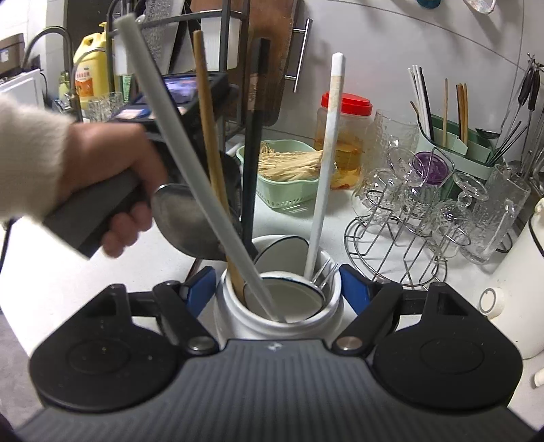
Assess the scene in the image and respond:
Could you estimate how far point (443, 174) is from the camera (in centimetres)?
27.8

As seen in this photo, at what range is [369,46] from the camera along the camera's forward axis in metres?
0.378

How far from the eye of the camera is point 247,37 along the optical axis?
1.211ft

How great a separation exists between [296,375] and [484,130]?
1.859 feet

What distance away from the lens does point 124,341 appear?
0.163 feet

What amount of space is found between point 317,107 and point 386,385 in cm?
51.4

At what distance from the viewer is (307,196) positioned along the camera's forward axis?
38.8 cm

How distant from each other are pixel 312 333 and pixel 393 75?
0.473 meters

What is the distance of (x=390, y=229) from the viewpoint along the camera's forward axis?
0.353 metres

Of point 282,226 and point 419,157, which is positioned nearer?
point 419,157

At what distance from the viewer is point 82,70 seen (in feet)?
1.926

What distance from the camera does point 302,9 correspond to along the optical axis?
0.375 m

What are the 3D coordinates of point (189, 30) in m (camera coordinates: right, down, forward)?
(-0.148, -0.304, 0.331)

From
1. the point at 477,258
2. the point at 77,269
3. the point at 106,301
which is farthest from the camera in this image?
the point at 477,258

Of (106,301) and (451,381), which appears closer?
(451,381)

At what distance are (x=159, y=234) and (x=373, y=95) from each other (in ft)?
1.481

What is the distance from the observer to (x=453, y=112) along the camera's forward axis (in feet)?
1.251

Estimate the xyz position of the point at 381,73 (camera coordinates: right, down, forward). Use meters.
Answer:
(0.202, -0.259, 0.400)

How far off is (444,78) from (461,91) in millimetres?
90

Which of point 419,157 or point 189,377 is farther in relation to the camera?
point 419,157

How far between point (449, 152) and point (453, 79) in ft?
0.566

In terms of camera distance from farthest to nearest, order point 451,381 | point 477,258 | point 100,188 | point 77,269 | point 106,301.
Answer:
point 477,258 → point 77,269 → point 100,188 → point 106,301 → point 451,381

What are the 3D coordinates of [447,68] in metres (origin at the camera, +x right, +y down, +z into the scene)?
(0.327, -0.267, 0.339)
